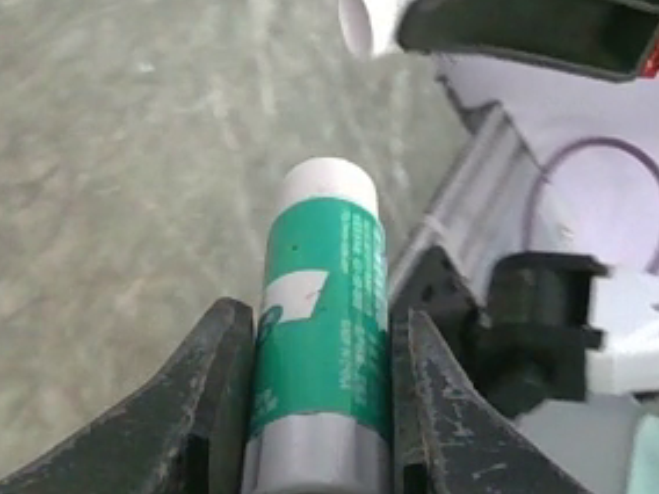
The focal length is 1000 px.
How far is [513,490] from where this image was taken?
0.268 ft

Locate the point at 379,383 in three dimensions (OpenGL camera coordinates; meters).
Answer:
(0.006, -0.015, -0.109)

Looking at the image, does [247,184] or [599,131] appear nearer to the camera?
[247,184]

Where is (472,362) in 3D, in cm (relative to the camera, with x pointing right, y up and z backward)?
(8.4, -6.7, -58.4)

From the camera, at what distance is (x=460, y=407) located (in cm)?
10.3

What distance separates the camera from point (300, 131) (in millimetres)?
660

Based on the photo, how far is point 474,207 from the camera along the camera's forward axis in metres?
0.797

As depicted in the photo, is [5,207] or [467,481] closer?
[467,481]

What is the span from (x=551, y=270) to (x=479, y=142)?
267 mm

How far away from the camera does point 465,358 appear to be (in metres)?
0.593

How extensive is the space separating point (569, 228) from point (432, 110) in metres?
0.207

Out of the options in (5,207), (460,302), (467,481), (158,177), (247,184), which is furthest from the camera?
(460,302)

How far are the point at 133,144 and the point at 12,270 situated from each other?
0.107 metres

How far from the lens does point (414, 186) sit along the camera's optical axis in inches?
29.33

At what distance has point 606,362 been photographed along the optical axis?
1.800 ft

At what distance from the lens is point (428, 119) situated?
0.780m

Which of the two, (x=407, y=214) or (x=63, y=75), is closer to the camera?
(x=63, y=75)

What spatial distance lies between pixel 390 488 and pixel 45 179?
0.448 metres

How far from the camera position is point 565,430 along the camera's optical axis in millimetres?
819

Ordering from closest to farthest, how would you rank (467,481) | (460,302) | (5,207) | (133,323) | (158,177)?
(467,481)
(5,207)
(133,323)
(158,177)
(460,302)

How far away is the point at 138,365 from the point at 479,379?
0.195m

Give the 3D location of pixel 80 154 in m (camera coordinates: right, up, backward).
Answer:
(-0.128, 0.048, -0.523)
